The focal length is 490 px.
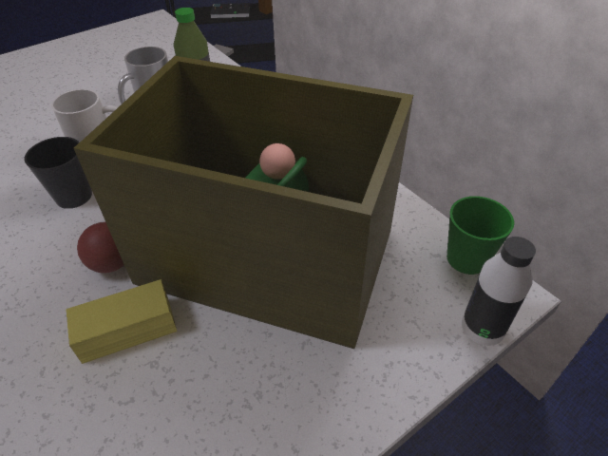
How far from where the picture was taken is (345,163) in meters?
0.628

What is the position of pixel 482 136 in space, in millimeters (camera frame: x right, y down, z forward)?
(377, -194, 1035)

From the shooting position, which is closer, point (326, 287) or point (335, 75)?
point (326, 287)

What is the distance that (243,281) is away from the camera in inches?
21.59

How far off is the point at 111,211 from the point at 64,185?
0.710 ft

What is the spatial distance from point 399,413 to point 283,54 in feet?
4.129

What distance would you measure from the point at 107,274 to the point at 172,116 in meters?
0.227

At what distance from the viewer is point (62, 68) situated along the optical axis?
1.041 m

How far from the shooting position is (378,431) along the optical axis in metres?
0.504

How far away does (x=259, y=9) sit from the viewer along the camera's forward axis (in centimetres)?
243.2

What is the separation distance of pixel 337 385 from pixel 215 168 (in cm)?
35.5

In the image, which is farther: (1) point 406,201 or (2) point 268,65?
(2) point 268,65

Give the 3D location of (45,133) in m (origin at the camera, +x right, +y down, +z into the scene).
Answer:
(-0.465, -0.170, 0.878)

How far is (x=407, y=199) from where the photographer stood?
29.37 inches

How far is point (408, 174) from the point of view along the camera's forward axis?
128.8cm

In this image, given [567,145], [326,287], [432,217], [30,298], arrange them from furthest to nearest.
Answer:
[567,145]
[432,217]
[30,298]
[326,287]

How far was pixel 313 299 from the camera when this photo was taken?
20.78 inches

